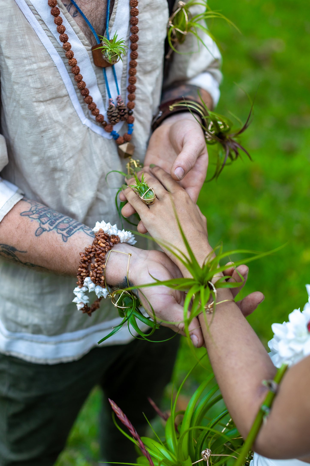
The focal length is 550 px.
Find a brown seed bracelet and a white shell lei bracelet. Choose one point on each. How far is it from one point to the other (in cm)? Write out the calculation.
Brown seed bracelet: at (96, 264), depth ≈ 50.6 cm
White shell lei bracelet: at (98, 264), depth ≈ 50.7 cm
Difference in the image plane ≈ 0.2 cm
Depth difference = 50.7 - 50.6 = 0.1 cm
Distance = √(difference in the image plane² + depth difference²) = √(0.2² + 0.1²) = 0.2 cm
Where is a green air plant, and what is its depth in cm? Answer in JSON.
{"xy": [200, 278], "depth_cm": 45.1}
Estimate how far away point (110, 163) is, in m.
0.58
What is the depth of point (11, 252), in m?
0.54
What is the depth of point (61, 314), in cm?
59.8
